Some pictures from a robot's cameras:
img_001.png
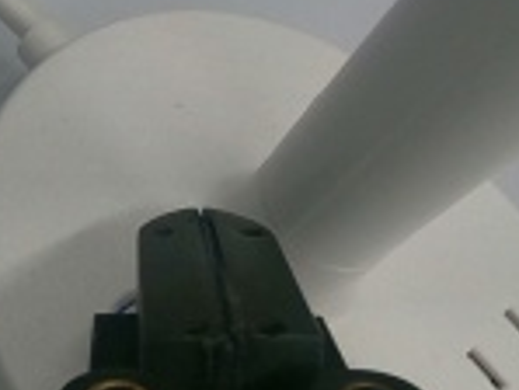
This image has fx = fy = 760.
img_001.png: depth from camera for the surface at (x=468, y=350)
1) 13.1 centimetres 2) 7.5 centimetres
1
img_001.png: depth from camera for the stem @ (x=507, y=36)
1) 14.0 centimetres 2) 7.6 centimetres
2
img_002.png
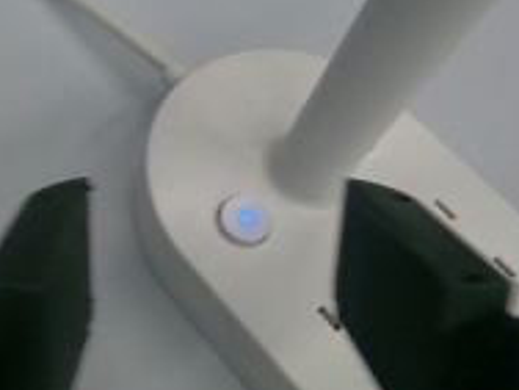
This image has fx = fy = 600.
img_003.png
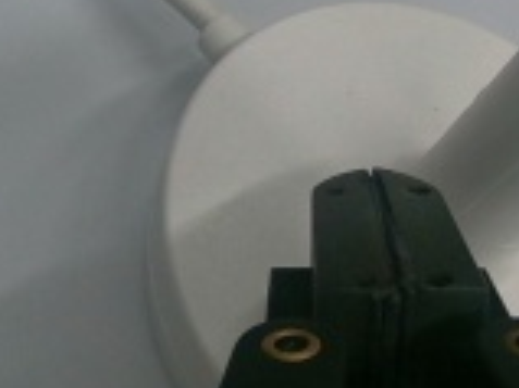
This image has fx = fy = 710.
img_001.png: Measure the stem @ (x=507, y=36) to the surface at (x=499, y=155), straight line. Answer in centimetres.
1.8 centimetres.
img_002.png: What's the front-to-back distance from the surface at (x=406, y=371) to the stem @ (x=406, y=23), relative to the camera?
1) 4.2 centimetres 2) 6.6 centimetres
1
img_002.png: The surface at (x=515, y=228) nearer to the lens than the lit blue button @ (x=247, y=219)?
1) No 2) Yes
1
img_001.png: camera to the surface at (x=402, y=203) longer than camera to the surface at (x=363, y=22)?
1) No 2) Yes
1
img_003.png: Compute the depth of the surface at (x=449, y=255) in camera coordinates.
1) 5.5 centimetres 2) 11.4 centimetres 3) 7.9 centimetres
3
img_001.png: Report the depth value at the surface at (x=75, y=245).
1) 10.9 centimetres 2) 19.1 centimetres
1
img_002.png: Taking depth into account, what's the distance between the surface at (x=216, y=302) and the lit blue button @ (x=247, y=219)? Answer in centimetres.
2.6 centimetres.
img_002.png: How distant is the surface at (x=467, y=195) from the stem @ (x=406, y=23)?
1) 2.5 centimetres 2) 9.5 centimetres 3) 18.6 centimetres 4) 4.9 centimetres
2
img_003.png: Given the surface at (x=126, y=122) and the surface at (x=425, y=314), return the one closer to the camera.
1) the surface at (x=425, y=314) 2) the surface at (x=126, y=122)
1
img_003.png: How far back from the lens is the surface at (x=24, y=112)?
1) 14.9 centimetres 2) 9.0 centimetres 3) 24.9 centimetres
1
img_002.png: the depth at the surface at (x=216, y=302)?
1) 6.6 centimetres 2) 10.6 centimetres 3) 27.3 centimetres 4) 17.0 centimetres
4
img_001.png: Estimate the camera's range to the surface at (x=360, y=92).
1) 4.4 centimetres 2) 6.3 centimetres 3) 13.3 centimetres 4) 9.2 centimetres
4
